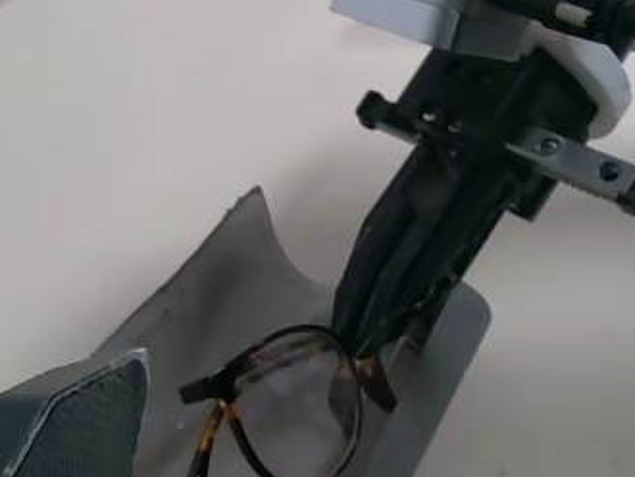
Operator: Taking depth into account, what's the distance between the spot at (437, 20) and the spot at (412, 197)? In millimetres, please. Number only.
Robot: 65
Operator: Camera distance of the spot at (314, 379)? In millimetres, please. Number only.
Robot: 277
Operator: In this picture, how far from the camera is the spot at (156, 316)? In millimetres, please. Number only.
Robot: 270
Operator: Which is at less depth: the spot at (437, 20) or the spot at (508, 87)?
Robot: spot at (437, 20)
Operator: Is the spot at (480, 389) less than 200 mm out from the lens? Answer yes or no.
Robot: No
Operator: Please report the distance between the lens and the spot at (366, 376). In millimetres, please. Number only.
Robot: 243
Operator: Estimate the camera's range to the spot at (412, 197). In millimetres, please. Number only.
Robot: 242
